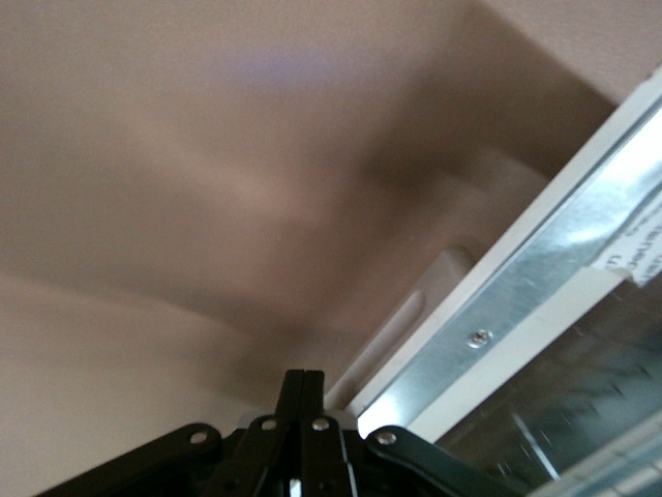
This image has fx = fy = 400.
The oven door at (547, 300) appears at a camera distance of 110 mm.
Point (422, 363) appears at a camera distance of 119 mm.
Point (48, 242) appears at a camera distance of 161 mm.
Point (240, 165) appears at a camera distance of 148 mm.
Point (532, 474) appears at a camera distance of 204 mm.
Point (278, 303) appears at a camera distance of 183 mm.
